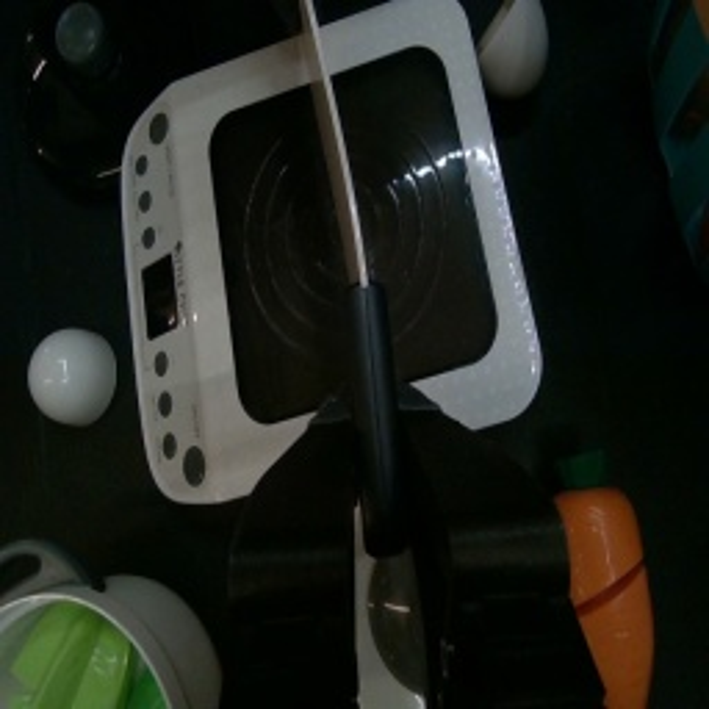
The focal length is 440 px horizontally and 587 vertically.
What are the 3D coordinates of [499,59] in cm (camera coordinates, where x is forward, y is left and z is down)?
(21.9, -7.4, -11.3)

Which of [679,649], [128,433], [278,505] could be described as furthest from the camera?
[128,433]

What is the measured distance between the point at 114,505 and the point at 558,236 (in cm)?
26.2

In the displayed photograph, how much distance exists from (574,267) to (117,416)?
0.255 meters

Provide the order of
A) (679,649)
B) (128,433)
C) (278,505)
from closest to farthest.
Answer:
(278,505), (679,649), (128,433)

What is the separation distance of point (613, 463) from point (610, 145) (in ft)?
0.413

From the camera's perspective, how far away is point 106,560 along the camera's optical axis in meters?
0.232

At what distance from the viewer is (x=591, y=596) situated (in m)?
0.176

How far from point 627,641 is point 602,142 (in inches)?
7.20

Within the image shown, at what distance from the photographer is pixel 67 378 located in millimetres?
227

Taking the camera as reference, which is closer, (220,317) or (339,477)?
(339,477)

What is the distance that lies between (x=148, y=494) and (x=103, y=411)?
44mm

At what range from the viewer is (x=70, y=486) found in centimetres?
24.1

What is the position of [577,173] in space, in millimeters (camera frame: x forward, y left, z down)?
(230, -119, -73)

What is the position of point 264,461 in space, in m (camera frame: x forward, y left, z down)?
(0.191, 0.039, 0.035)

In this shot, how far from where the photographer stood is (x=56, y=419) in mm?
234

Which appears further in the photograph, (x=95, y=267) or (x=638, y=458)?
(x=95, y=267)

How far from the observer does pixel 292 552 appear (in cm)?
7.1

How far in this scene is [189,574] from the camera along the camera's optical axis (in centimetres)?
22.7

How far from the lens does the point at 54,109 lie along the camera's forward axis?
10.54 inches

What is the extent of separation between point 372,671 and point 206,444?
110 mm

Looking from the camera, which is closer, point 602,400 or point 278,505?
point 278,505

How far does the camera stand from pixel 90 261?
258 millimetres
